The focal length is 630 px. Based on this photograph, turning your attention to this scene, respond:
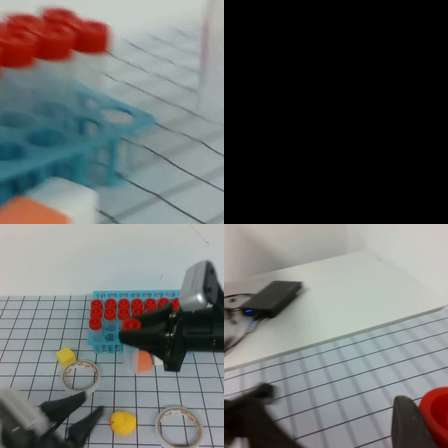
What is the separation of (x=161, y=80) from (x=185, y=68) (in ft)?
0.202

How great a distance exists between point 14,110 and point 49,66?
0.038m

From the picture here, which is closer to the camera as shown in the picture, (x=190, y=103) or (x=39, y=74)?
(x=39, y=74)

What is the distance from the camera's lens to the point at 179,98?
2.121 feet

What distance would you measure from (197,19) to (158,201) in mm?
502

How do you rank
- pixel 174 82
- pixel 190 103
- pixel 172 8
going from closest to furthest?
1. pixel 190 103
2. pixel 174 82
3. pixel 172 8

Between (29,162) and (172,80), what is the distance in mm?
354

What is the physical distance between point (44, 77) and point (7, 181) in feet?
0.264

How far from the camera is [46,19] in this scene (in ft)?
1.480

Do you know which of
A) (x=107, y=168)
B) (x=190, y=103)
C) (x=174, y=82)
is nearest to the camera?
(x=107, y=168)

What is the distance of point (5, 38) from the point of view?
397mm

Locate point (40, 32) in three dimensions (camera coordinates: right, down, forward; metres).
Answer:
(-0.047, -0.053, 0.421)

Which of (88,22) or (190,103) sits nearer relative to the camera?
(88,22)

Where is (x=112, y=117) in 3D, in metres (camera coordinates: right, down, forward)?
(0.000, 0.004, 0.459)

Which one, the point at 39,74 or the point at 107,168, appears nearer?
the point at 39,74

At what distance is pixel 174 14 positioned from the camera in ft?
2.851

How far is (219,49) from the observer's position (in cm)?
57.0

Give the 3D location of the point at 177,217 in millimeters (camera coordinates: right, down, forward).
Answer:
(45, 72, 432)

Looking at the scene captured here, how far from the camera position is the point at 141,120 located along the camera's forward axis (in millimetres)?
454

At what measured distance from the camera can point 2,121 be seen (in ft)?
1.336

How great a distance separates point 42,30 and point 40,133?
2.72 inches

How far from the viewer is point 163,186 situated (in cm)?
47.2

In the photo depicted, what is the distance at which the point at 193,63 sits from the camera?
76.1cm
